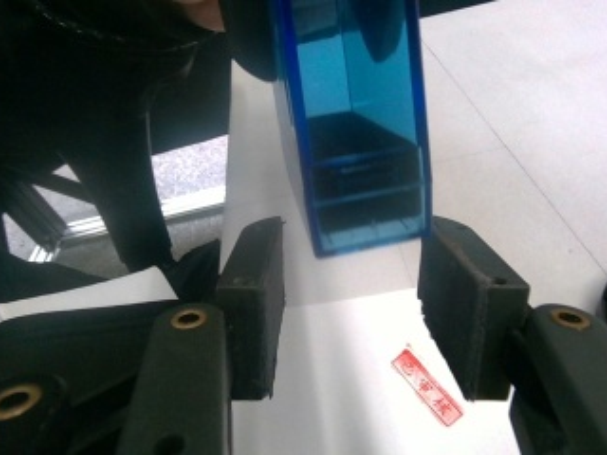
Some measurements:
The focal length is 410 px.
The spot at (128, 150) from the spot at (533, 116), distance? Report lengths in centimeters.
35.1 centimeters
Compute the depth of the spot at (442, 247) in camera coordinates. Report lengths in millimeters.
86 millimeters
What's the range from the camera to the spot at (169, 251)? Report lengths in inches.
19.7 inches
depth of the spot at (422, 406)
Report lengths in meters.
0.173 meters
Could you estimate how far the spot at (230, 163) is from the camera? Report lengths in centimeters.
32.3 centimeters
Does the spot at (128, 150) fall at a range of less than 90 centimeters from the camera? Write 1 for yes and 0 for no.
1
